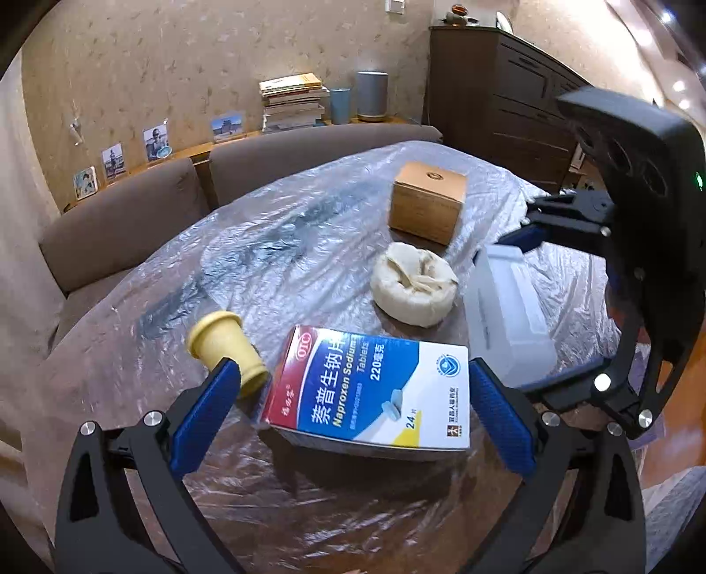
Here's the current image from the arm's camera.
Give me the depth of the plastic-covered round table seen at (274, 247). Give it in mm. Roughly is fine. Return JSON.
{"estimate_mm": 215}
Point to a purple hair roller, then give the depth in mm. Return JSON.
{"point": null, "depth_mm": null}
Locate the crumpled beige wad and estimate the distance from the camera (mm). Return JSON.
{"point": [415, 283], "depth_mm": 161}
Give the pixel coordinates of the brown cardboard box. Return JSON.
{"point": [428, 203]}
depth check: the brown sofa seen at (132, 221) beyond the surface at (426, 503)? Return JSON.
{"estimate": true}
